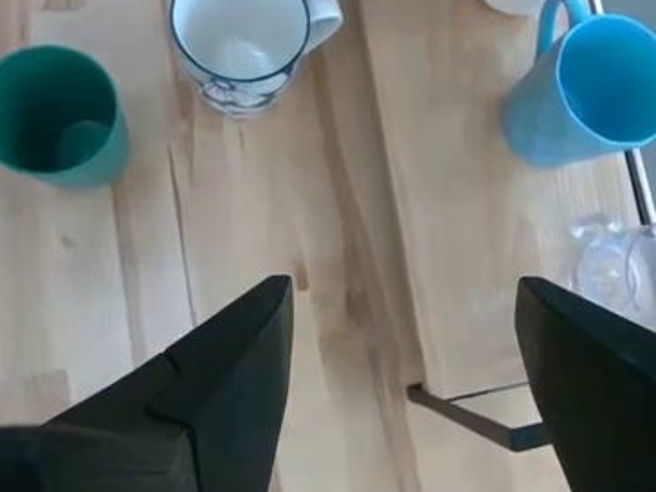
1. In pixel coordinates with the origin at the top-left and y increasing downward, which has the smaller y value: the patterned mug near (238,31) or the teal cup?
The patterned mug
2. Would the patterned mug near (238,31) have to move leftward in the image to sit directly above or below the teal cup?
Yes
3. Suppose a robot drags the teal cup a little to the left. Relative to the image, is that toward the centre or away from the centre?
Away from the centre
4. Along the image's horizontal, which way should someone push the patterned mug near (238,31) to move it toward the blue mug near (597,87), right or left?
Right
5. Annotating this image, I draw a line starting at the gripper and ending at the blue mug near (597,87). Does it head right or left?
Right
